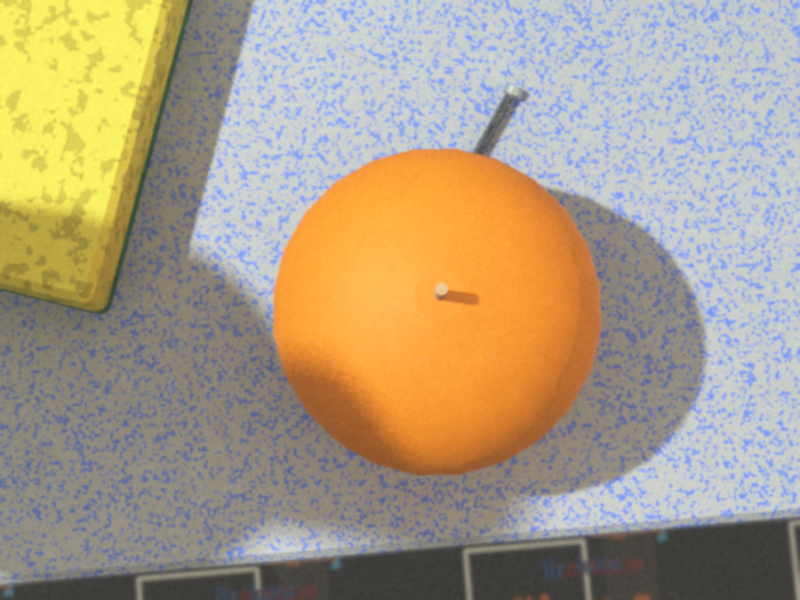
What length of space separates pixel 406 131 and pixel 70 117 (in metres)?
0.08

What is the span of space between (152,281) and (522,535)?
0.11 m

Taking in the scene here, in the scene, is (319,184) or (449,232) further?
(319,184)

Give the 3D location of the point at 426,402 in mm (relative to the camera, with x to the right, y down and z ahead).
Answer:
(6, 22, 378)

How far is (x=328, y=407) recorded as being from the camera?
1.278 feet

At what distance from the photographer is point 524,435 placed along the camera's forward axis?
39.1cm

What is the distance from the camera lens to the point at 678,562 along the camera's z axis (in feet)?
4.13

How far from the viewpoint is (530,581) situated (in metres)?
1.26

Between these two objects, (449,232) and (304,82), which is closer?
(449,232)

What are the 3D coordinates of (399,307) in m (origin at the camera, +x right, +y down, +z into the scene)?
(0.000, 0.002, 0.375)

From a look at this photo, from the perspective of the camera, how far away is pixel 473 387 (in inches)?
14.84

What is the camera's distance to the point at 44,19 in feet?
1.38

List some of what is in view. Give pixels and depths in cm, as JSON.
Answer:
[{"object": "bolt", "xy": [497, 117], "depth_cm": 44.5}]

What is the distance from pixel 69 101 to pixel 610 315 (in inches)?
5.54

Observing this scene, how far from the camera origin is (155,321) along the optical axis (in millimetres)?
443

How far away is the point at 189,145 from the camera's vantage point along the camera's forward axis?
0.45m

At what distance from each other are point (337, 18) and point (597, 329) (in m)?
0.11

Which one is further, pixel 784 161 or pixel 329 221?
pixel 784 161
